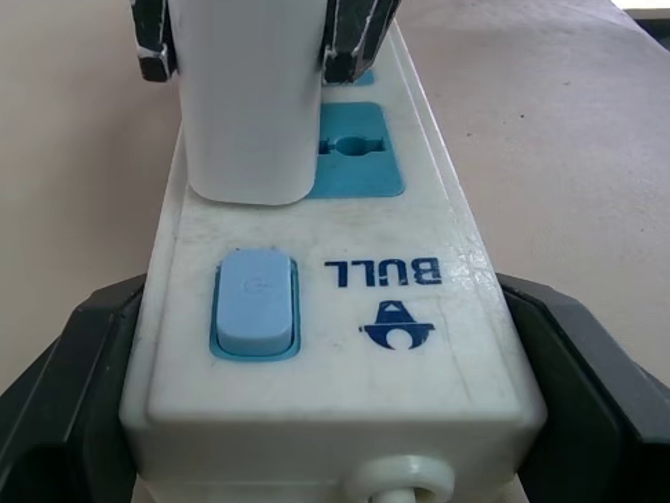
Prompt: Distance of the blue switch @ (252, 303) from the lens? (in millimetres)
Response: 82 mm

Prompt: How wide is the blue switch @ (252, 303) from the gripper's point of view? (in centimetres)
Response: 1.2 cm

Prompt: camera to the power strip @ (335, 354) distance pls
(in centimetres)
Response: 7.9 cm

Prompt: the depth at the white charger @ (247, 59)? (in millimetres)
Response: 79 mm

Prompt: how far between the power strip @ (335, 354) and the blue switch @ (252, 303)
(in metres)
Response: 0.014 m

